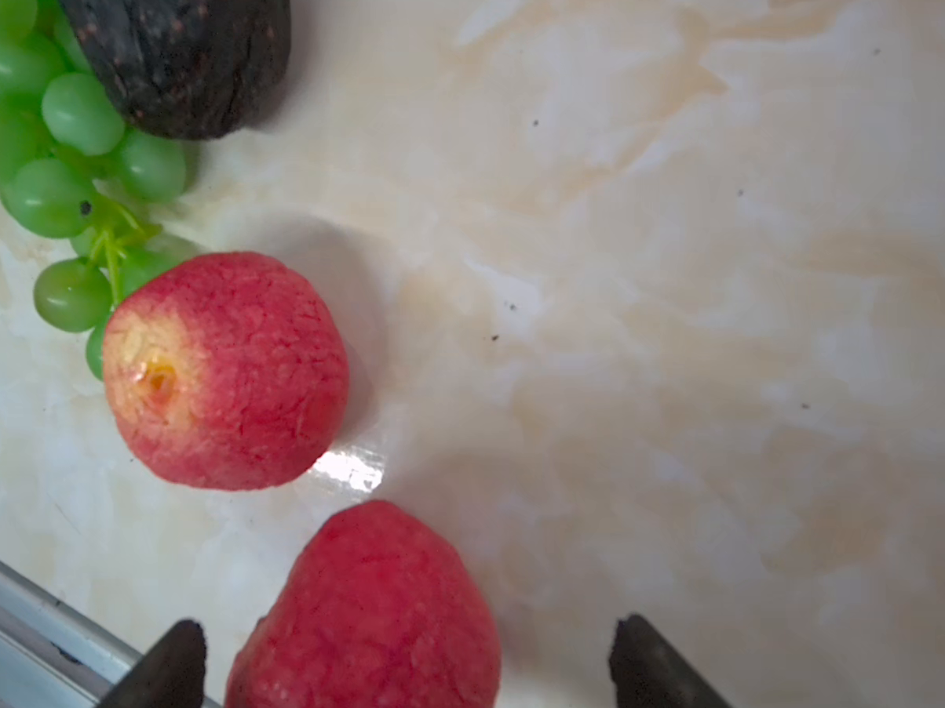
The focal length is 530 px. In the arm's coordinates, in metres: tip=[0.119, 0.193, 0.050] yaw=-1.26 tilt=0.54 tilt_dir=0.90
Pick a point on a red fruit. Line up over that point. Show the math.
Red fruit: at (364, 674)
Going straight down, the gripper lands at: (398, 647)
Offset right in the picture: about -0.003 m
Offset up in the picture: about -0.001 m
Picture right, in the arm's axes = (cos(yaw), sin(yaw)) = (cos(-1.26), sin(-1.26)) = (0.306, -0.952)
Picture up, in the arm's axes = (-sin(yaw), cos(yaw)) = (0.952, 0.306)
Move = offset right * picture right + offset up * picture up = -0.003 * (0.306, -0.952) + (-0.001) * (0.952, 0.306) = (-0.002, 0.003) m
Goal = tip + move = (0.119, 0.193) + (-0.002, 0.003) = (0.117, 0.196) m
Distance to move = sqrt((-0.002)^2 + 0.003^2) = 0.004 m
Lined up before moving (within 0.02 m)? 0.004 < 0.02, so yes
